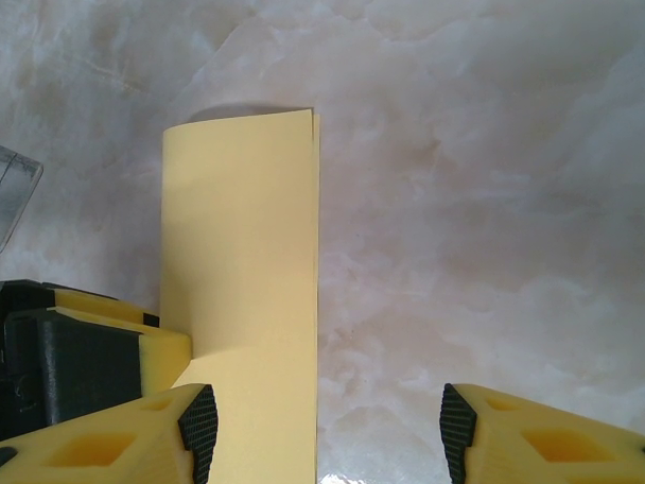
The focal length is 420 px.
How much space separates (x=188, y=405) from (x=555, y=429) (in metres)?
0.066

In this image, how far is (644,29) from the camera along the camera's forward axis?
0.415ft

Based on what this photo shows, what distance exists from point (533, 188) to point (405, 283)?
57 millimetres

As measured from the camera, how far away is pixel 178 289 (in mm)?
239

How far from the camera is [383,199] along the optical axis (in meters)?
0.171

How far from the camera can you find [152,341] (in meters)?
0.177

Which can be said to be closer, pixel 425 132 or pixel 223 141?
pixel 425 132

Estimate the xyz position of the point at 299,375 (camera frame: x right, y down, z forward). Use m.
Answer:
(-0.010, 0.060, 0.189)

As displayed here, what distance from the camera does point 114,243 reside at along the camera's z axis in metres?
0.279

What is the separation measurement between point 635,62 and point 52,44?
16.08 inches

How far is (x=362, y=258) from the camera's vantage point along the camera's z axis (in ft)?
0.575

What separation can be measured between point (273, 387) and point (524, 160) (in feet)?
0.474

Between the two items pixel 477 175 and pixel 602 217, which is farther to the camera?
pixel 477 175

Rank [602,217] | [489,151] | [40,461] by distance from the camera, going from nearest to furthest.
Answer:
[40,461] → [602,217] → [489,151]

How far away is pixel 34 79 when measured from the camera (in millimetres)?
366

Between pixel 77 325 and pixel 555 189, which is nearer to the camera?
pixel 555 189

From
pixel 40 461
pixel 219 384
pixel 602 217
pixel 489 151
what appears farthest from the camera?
pixel 219 384

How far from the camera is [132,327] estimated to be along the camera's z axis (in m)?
0.186

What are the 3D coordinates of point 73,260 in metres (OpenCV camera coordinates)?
(-0.184, 0.014, 0.308)

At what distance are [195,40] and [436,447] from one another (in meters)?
0.245

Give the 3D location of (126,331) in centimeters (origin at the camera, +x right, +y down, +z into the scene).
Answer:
(-8.1, 3.7, 17.3)

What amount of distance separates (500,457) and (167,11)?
296mm

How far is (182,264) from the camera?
238 mm
